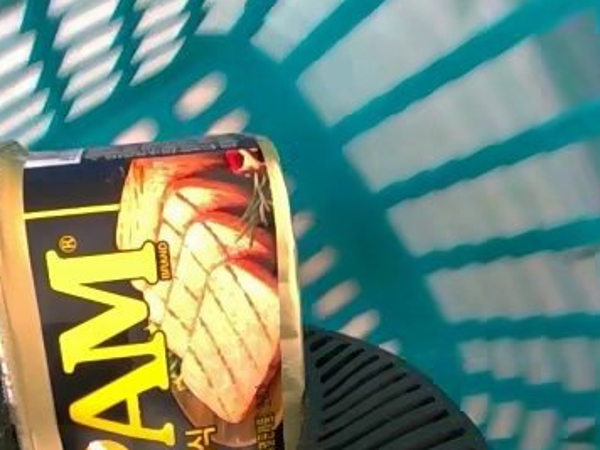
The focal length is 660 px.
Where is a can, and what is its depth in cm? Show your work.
Location: (140, 262)
Edge pixels: (8, 398), (302, 356)
Span in the image = √((302 − 8)² + (398 − 356)²) = 297 px
Actual span ≈ 4.7 cm
Depth = focal length × actual span ÷ span in the image = 660 × 4.7 ÷ 297 = 10.4 cm
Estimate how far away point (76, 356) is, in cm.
10.3
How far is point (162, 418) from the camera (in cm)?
10.7
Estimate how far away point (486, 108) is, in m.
0.21
